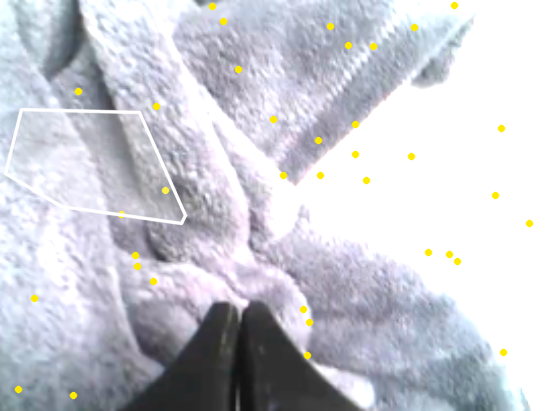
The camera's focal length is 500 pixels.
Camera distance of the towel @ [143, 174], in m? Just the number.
0.178
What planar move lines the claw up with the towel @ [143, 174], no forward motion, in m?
0.032 left, then 0.028 up
